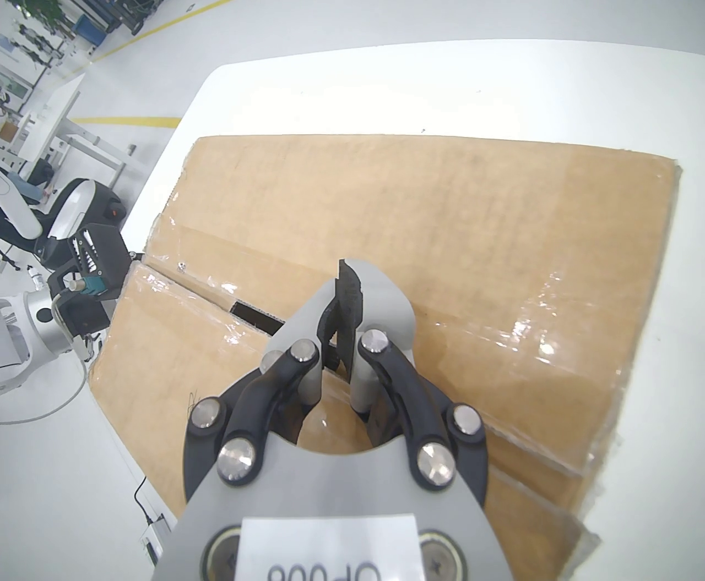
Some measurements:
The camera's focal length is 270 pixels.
* **the point at <390, 307>-to-point at <88, 496> depth gap:** 46.9 inches
* **the point at <88, 496> → the point at <354, 289> length:** 85.0 inches
* **range to the point at <399, 102>:** 13.9 inches
* **estimated depth of the point at <354, 289>:** 4.2 inches
* **camera-to-point at <81, 17> distance:** 136.0 inches
